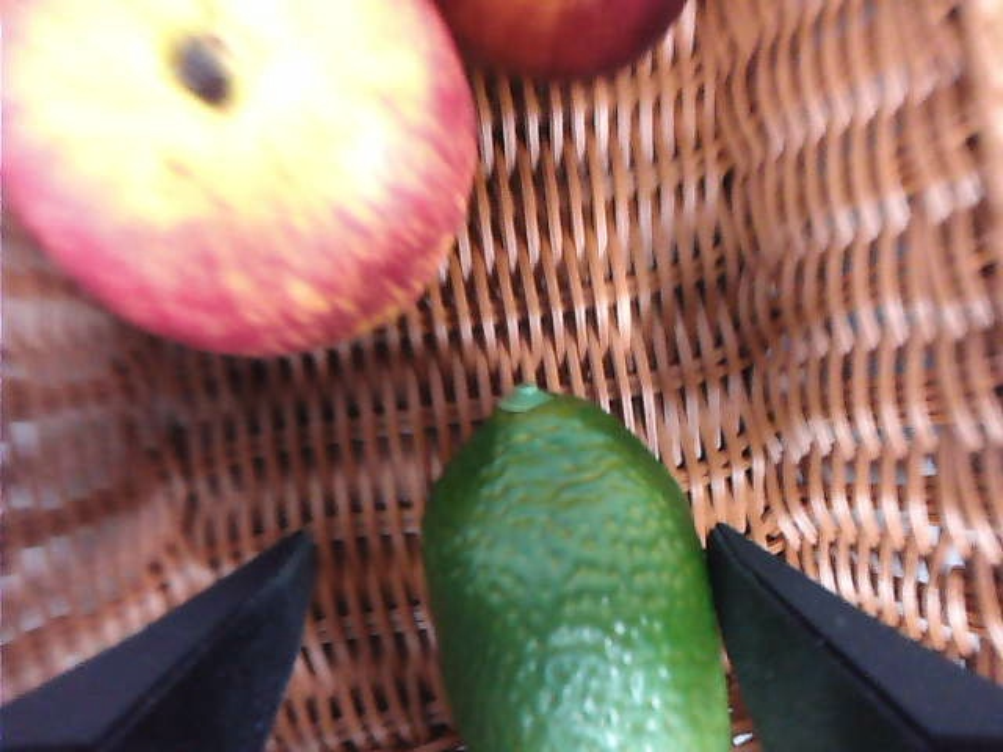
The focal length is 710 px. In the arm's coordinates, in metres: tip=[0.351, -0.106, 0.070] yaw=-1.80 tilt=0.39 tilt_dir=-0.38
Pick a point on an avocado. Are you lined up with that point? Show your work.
Avocado: pixel (572, 588)
Spot straight below the gripper: (519, 547)
Error right in the image ≈ 0.007 m
Error up in the image ≈ -0.003 m
Image right, in the arm's axes = (cos(yaw), sin(yaw)) = (cos(-1.80), sin(-1.80)) = (-0.227, -0.974)
Image up, in the arm's axes = (-sin(yaw), cos(yaw)) = (0.974, -0.227)
Move = error right × image right + error up × image up = 0.007 × (-0.227, -0.974) + (-0.003) × (0.974, -0.227) = (-0.005, -0.006) m
Goal = tip + move = (0.351, -0.106) + (-0.005, -0.006) = (0.346, -0.112) m
Distance to move = √((-0.005)² + (-0.006)²) = 0.008 m
Lined up (within 0.02 m)? 0.008 < 0.02, so yes
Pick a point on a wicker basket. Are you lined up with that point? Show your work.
Wicker basket: pixel (815, 314)
Spot straight below the gripper: (519, 547)
Error right in the image ≈ 0.064 m
Error up in the image ≈ 0.044 m
Image right, in the arm's axes = (cos(yaw), sin(yaw)) = (cos(-1.80), sin(-1.80)) = (-0.227, -0.974)
Image up, in the arm's axes = (-sin(yaw), cos(yaw)) = (0.974, -0.227)
Move = error right × image right + error up × image up = 0.064 × (-0.227, -0.974) + 0.044 × (0.974, -0.227) = (0.028, -0.072) m
Goal = tip + move = (0.351, -0.106) + (0.028, -0.072) = (0.379, -0.178) m
Distance to move = √(0.028² + (-0.072)²) = 0.077 m
Lined up (within 0.02 m)? 0.077 ≥ 0.02, so no
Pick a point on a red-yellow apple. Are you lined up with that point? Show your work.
Red-yellow apple: pixel (237, 157)
Spot straight below the gripper: (519, 547)
Error right in the image ≈ -0.038 m
Error up in the image ≈ 0.058 m
Image right, in the arm's axes = (cos(yaw), sin(yaw)) = (cos(-1.80), sin(-1.80)) = (-0.227, -0.974)
Image up, in the arm's axes = (-sin(yaw), cos(yaw)) = (0.974, -0.227)
Move = error right × image right + error up × image up = -0.038 × (-0.227, -0.974) + 0.058 × (0.974, -0.227) = (0.065, 0.024) m
Goal = tip + move = (0.351, -0.106) + (0.065, 0.024) = (0.416, -0.082) m
Distance to move = √(0.065² + 0.024²) = 0.069 m
Lined up (within 0.02 m)? 0.069 ≥ 0.02, so no
